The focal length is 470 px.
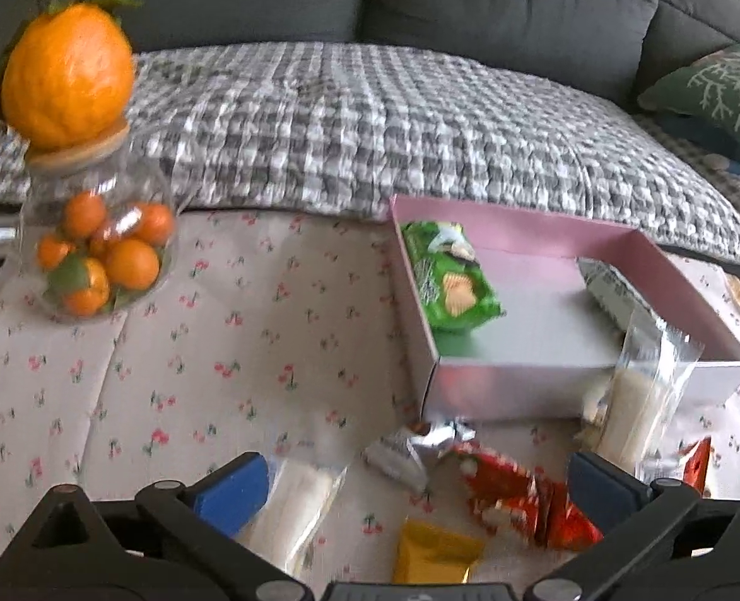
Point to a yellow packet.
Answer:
(434, 555)

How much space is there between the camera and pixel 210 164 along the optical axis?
1.286 ft

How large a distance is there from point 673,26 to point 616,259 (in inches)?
30.83

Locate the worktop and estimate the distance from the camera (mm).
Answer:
[182, 359], 291 mm

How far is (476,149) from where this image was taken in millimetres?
429

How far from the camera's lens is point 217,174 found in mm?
391

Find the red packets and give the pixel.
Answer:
(510, 498)

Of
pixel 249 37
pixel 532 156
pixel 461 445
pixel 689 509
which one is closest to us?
pixel 689 509

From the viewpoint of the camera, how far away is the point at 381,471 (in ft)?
0.802

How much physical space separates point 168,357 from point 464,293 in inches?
7.82

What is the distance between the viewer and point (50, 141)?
0.780 feet

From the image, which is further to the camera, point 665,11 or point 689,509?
point 665,11

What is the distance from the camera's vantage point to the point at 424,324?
243mm

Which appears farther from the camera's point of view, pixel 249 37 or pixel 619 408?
pixel 249 37

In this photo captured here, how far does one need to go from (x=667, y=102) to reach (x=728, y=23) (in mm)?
381

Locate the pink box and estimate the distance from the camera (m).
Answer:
[523, 246], 0.408 m

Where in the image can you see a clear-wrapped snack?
[296, 504]

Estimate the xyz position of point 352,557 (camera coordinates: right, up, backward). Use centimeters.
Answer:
(-1.1, -12.4, -20.5)

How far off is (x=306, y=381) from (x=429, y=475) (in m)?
0.096

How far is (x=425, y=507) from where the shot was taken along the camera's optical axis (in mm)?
228

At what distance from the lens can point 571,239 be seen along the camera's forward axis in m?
0.408

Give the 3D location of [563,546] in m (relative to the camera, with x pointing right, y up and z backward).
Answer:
(0.092, -0.119, -0.191)
